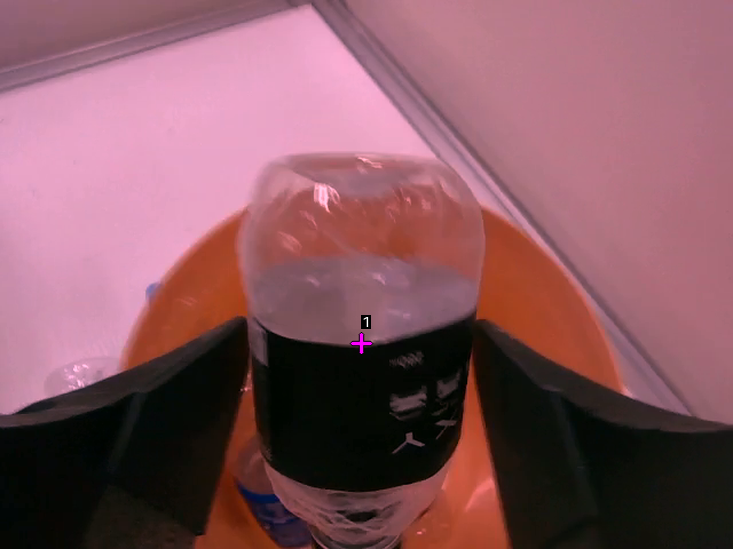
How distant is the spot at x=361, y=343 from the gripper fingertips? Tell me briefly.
Something like 1.3 in.
